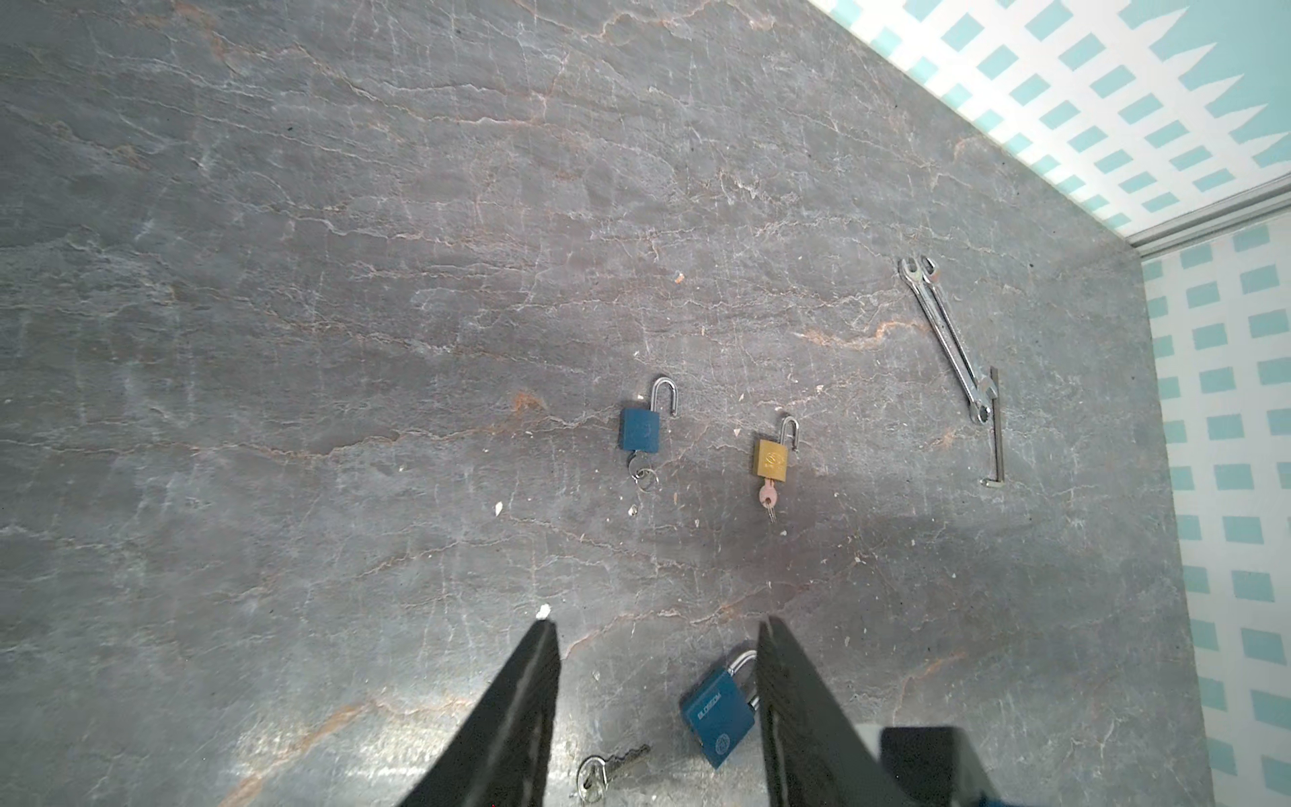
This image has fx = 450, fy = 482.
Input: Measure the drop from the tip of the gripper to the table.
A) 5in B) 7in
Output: B)
